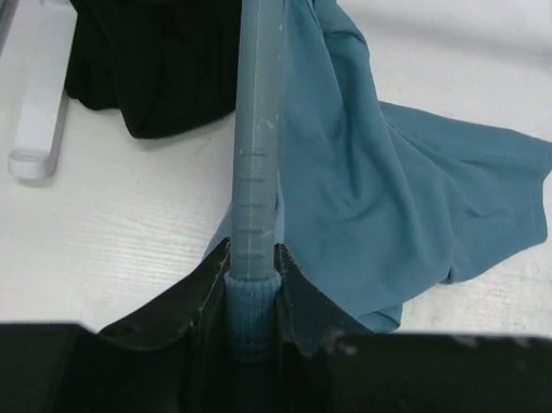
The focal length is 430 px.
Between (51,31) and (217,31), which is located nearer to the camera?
(217,31)

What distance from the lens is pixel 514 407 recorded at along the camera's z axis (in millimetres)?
30

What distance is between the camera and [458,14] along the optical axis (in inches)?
18.07

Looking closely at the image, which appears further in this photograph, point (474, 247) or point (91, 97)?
point (474, 247)

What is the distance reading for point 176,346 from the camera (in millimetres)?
61

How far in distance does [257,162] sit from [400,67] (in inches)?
14.71

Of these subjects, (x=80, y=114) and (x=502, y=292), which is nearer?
(x=80, y=114)

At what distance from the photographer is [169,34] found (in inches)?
12.19

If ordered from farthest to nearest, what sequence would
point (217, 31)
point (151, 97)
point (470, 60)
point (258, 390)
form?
point (470, 60)
point (217, 31)
point (151, 97)
point (258, 390)

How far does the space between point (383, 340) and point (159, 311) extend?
0.061 m

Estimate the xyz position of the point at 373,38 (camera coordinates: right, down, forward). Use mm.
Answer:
(100, -172, 436)

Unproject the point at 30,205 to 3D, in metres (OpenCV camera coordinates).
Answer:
(-0.204, -0.001, 0.349)

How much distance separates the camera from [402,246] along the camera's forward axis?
351 millimetres

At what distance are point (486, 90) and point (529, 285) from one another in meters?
0.201

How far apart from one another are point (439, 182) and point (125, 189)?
27.6 cm

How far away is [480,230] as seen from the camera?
0.395 m

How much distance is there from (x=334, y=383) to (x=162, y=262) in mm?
340

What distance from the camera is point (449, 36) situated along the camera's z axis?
451 mm

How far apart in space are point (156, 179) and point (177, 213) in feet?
0.114

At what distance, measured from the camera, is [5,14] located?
1.401 feet

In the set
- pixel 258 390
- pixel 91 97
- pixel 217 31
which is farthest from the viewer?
pixel 91 97

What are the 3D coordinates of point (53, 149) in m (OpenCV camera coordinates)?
(-0.185, -0.048, 0.349)

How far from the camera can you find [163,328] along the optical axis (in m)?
0.075
